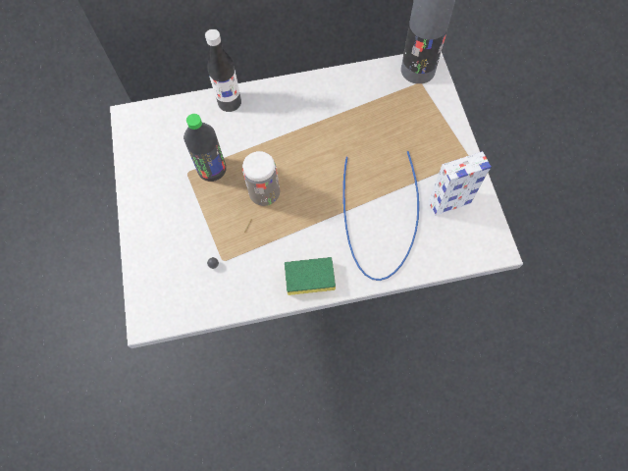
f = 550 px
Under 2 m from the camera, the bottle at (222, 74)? yes
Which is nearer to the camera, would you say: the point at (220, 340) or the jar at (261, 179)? It looks like the jar at (261, 179) is nearer.
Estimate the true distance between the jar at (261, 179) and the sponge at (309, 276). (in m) The distance is about 0.23 m.
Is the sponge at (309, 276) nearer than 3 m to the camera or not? yes
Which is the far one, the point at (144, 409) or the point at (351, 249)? The point at (144, 409) is the farther one.
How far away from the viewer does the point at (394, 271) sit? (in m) That's 1.18 m.
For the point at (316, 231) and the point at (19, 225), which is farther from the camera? The point at (19, 225) is the farther one.
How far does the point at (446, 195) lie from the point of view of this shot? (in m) Roughly 1.15 m from the viewpoint.
